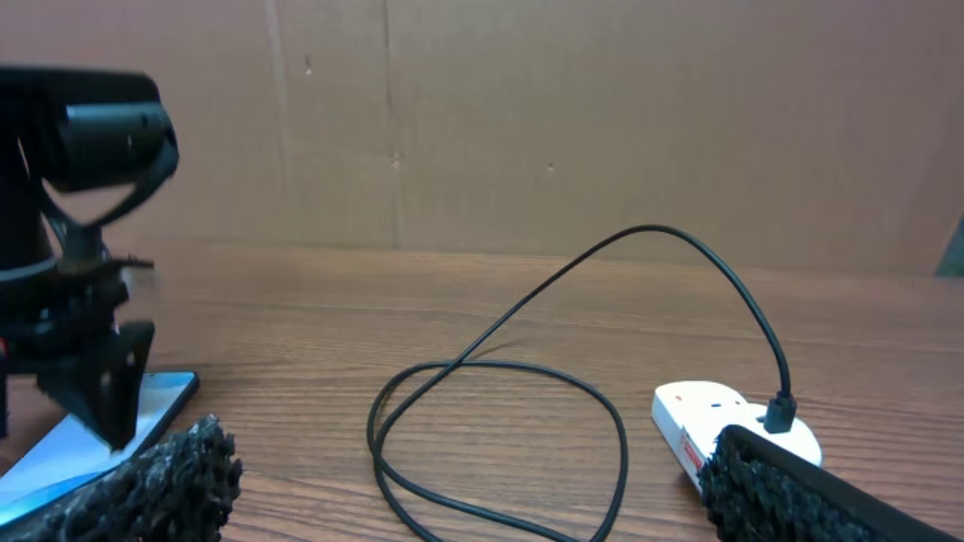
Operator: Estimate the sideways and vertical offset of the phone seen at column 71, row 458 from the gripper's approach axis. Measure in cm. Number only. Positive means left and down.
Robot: (+26.6, +17.2)
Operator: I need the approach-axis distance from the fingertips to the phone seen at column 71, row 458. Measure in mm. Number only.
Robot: 162
